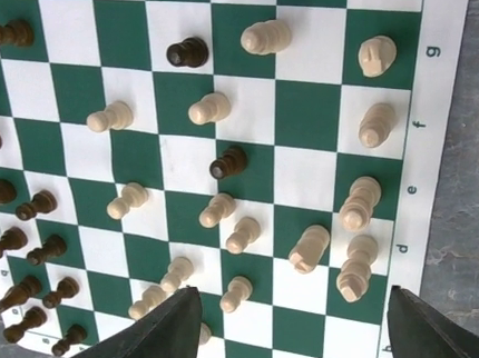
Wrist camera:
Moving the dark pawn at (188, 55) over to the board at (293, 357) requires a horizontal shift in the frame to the right.
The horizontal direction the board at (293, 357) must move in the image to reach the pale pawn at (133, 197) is left.
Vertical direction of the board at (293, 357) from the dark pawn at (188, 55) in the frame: down
